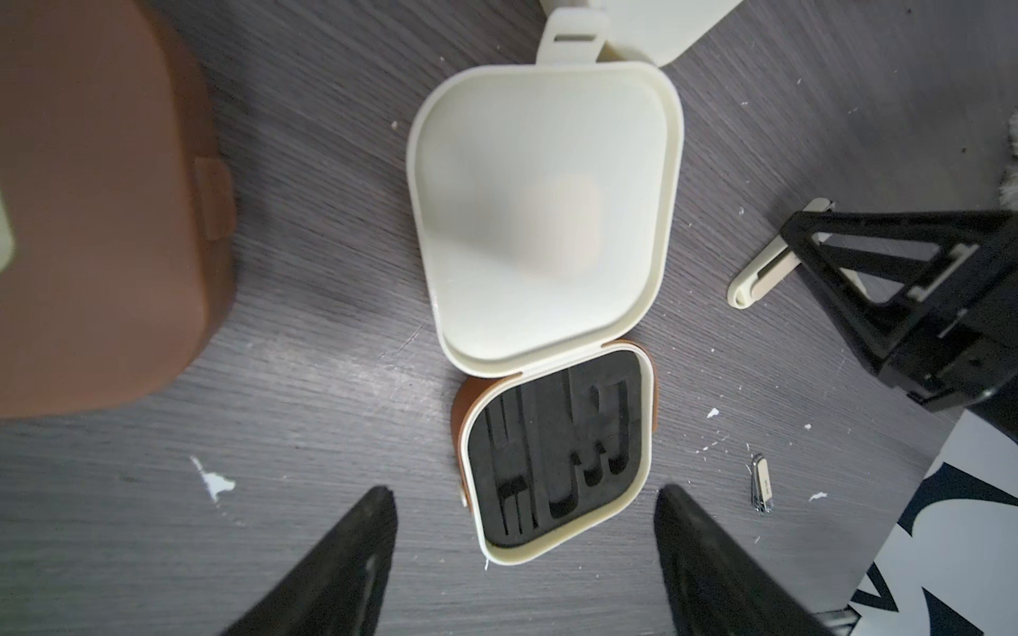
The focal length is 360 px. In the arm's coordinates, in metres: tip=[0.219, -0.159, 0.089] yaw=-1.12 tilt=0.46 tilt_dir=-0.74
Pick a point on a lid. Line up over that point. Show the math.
Lid: at (546, 149)
Where the gripper would land: (447, 378)
Gap right in the picture ~ 0.034 m
Gap up in the picture ~ 0.088 m
Picture right, in the arm's axes = (cos(yaw), sin(yaw)) = (cos(-1.12), sin(-1.12)) = (0.436, -0.900)
Picture up, in the arm's axes = (-sin(yaw), cos(yaw)) = (0.900, 0.436)
Move = gap right * picture right + gap up * picture up = 0.034 * (0.436, -0.900) + 0.088 * (0.900, 0.436) = (0.094, 0.008) m
Goal = tip + move = (0.219, -0.159) + (0.094, 0.008) = (0.313, -0.151) m
Length of the move = sqrt(0.094**2 + 0.008**2) = 0.094 m
Lined up to begin with (within 0.02 m)? 0.094 >= 0.02, so no
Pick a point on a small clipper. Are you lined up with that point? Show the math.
Small clipper: at (761, 497)
Where the gripper would land: (447, 378)
Gap right in the picture ~ 0.257 m
Gap up in the picture ~ -0.160 m
Picture right, in the arm's axes = (cos(yaw), sin(yaw)) = (cos(-1.12), sin(-1.12)) = (0.436, -0.900)
Picture up, in the arm's axes = (-sin(yaw), cos(yaw)) = (0.900, 0.436)
Move = gap right * picture right + gap up * picture up = 0.257 * (0.436, -0.900) + (-0.160) * (0.900, 0.436) = (-0.032, -0.301) m
Goal = tip + move = (0.219, -0.159) + (-0.032, -0.301) = (0.187, -0.460) m
Length of the move = sqrt((-0.032)**2 + (-0.301)**2) = 0.303 m
Lined up (within 0.02 m)? 0.303 >= 0.02, so no
